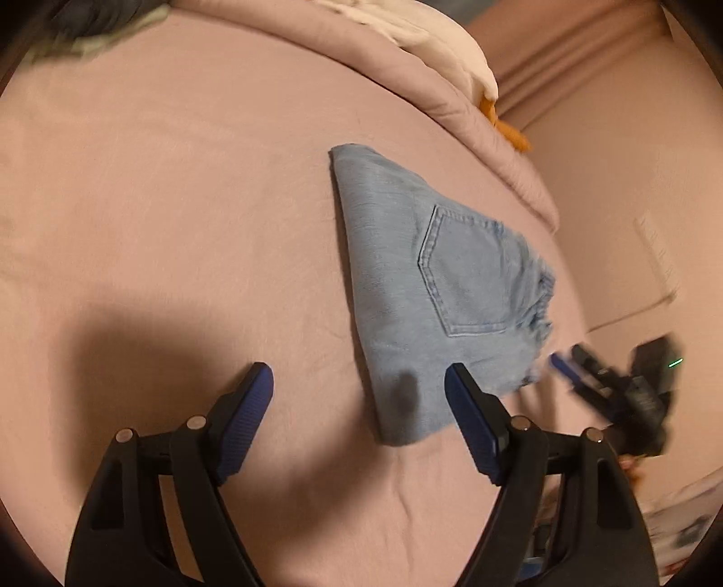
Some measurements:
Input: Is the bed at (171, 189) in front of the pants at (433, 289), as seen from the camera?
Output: Yep.
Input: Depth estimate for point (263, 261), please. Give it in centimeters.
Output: 12.4 cm.
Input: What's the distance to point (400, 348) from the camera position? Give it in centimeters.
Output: 13.9 cm.
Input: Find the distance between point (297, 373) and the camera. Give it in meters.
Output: 0.112 m.
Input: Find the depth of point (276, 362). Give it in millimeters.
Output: 109 mm.
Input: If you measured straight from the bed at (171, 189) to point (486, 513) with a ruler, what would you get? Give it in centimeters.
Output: 28.1 cm.
